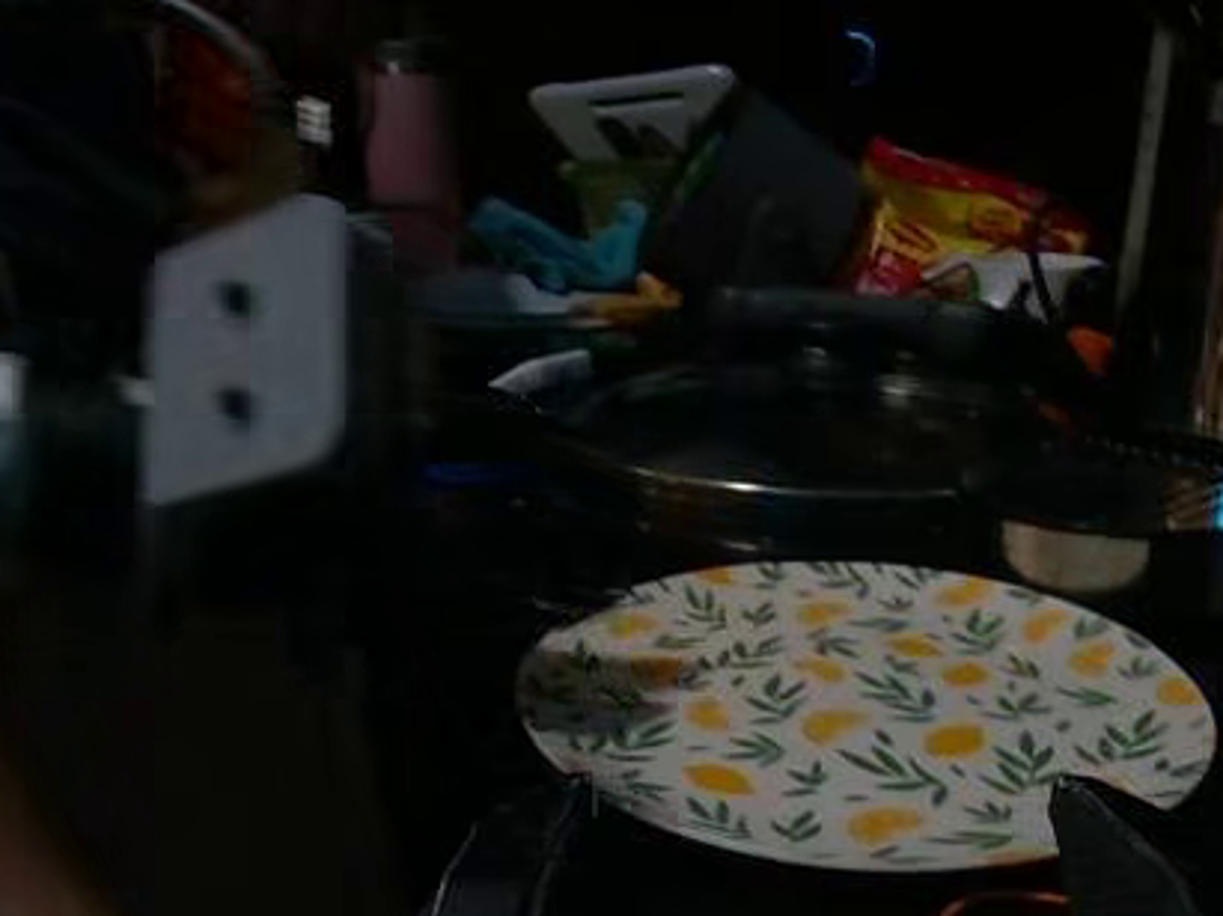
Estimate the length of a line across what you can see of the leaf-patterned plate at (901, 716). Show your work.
Actual size ≈ 18.0 cm
Edges: (525, 716), (1212, 716)
Size in the image = 1212 - 525 = 687 px
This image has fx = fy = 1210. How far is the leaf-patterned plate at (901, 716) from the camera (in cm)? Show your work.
Distance = focal length * actual size / size in the image = 1210 * 18.0 / 687 = 31.7 cm
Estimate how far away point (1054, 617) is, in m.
0.386
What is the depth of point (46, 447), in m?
0.215
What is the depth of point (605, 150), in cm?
104.6
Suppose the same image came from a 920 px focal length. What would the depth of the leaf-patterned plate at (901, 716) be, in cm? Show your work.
Distance = focal length * actual size / size in the image = 920 * 18.0 / 687 = 24.1 cm
